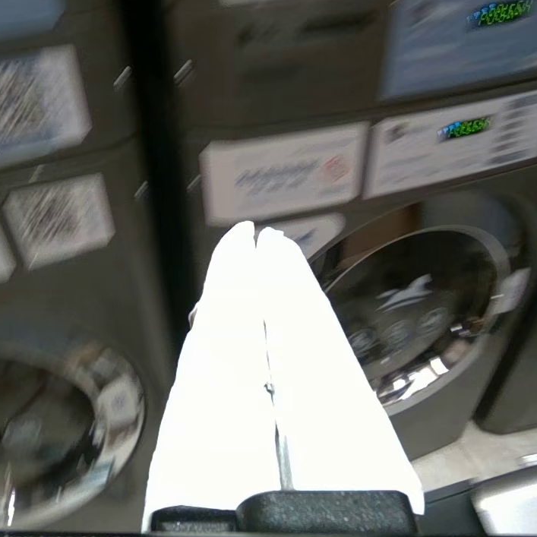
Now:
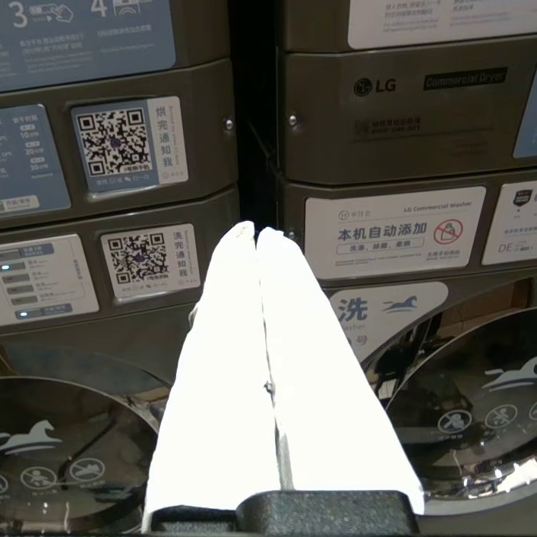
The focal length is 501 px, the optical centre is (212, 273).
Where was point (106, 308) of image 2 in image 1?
[21, 270]
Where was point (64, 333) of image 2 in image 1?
out of view
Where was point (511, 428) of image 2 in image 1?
[407, 341]
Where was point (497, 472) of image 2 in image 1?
[397, 383]
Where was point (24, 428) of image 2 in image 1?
out of view
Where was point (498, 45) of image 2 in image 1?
out of view
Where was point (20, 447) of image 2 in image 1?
out of view
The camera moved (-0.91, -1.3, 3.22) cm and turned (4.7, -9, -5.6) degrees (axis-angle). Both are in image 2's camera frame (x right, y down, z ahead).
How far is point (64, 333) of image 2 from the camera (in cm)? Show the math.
Match in image 1: out of view, so can't triangulate
Estimated depth ≈ 59.9 cm
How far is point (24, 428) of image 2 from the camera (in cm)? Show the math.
Match in image 1: out of view, so can't triangulate
Estimated depth ≈ 71.8 cm
